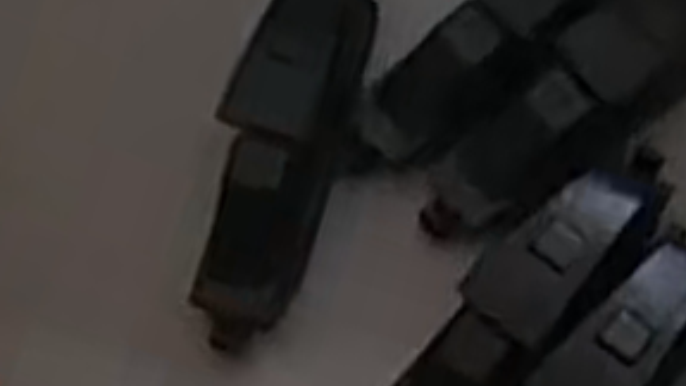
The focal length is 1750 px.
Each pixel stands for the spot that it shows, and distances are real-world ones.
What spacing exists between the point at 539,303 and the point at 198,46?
93mm

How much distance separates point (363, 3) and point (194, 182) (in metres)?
0.05

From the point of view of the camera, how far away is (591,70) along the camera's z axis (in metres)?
0.32

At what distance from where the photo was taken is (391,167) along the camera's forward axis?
0.34 meters

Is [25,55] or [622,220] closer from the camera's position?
[622,220]

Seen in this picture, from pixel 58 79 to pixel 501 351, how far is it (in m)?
0.11

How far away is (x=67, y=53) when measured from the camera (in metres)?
0.36

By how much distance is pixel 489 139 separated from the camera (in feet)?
1.09

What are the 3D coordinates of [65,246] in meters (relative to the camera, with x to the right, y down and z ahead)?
(-0.055, 0.011, 0.353)

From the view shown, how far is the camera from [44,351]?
34.8 centimetres

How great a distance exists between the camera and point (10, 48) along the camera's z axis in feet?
1.19

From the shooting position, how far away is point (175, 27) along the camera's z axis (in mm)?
358

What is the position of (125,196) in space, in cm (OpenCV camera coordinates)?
(-4.3, 0.1, 35.6)

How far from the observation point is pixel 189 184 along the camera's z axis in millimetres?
354

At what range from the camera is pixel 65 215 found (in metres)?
0.35

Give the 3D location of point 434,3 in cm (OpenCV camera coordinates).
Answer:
(1.8, -3.7, 33.8)

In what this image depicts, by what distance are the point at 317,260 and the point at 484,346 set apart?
0.04 metres

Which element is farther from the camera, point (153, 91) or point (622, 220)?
point (153, 91)

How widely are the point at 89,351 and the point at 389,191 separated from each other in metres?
0.07

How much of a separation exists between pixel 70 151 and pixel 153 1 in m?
0.04
